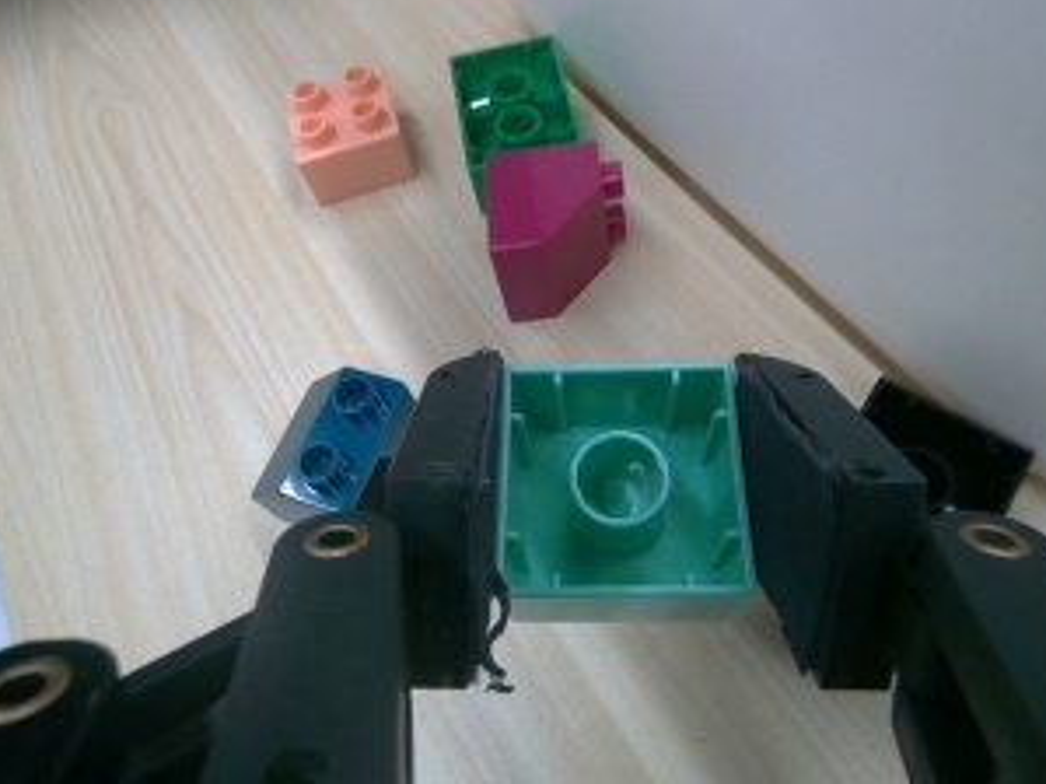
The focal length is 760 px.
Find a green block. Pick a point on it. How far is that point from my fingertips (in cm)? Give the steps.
Where the fingertips would meet: pixel (611, 407), depth ≈ 11.2 cm
Green block: pixel (659, 495), depth ≈ 9.3 cm
Ahead = object depth - fingertip depth = 9.3 - 11.2 = -1.9 cm
Right of the fingertips ≈ 0.4 cm
Down from the fingertips ≈ 1.0 cm
Total distance = sqrt(ahead^2 + right^2 + down^2) = sqrt((-1.9)^2 + 0.4^2 + 1.0^2) = 2.2 cm
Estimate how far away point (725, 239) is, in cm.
21.0
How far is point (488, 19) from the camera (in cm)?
27.0
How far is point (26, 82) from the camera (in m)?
0.284
